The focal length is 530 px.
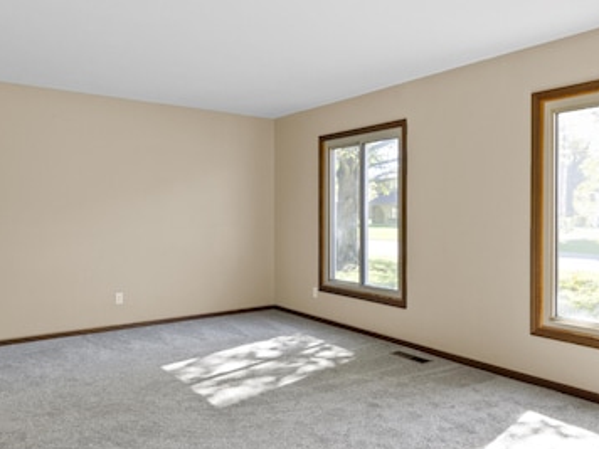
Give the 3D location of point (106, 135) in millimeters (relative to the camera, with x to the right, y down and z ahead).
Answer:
(-2022, -950, 5786)

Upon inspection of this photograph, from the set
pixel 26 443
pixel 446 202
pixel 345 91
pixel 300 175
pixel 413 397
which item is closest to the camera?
pixel 26 443

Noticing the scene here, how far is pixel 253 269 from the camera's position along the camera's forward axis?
22.5 ft

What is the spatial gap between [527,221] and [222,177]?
150 inches

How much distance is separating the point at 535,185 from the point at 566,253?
1.76ft

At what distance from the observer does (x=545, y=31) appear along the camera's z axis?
351 cm

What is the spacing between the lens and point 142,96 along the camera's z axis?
5813 mm

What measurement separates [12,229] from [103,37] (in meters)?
2.39

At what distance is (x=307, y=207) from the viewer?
644cm

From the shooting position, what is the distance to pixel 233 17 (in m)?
3.44

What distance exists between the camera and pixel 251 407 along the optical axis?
351 centimetres

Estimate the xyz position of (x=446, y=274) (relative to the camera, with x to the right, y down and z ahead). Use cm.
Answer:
(129, 44, 459)

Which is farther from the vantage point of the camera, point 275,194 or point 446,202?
point 275,194

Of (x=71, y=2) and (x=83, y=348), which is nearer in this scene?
(x=71, y=2)

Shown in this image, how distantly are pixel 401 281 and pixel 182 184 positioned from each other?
2806 mm

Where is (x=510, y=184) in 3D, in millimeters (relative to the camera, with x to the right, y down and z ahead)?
(1638, -314, 4019)

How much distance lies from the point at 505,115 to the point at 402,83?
1259mm

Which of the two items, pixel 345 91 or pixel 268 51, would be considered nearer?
pixel 268 51

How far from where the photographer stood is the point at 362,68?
15.0ft

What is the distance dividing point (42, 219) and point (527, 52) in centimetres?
469

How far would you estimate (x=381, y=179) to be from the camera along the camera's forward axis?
5483mm

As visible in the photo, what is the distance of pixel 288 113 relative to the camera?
662cm

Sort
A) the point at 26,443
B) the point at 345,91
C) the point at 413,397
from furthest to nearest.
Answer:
the point at 345,91 → the point at 413,397 → the point at 26,443
